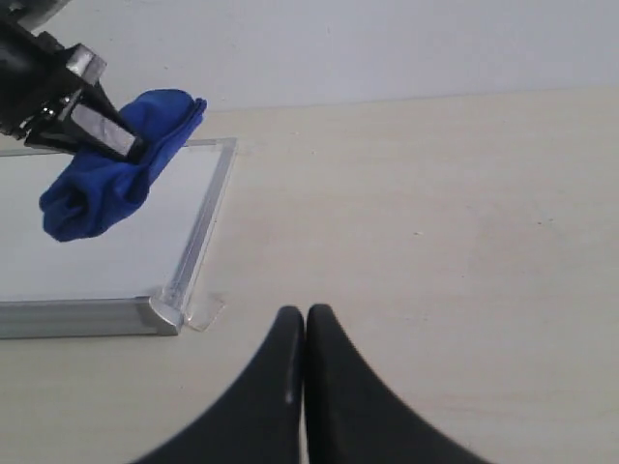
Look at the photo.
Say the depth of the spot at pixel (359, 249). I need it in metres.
The spot at pixel (359, 249) appears at a camera distance of 0.386 metres.
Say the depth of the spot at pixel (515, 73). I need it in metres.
The spot at pixel (515, 73) appears at a camera distance of 0.537 metres.
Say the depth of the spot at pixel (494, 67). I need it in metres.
The spot at pixel (494, 67) appears at a camera distance of 0.534 metres.
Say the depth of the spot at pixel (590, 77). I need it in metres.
The spot at pixel (590, 77) appears at a camera distance of 0.535 metres.
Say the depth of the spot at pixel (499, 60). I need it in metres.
The spot at pixel (499, 60) appears at a camera distance of 0.529 metres.
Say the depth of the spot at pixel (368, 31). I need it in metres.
The spot at pixel (368, 31) appears at a camera distance of 0.519 metres.
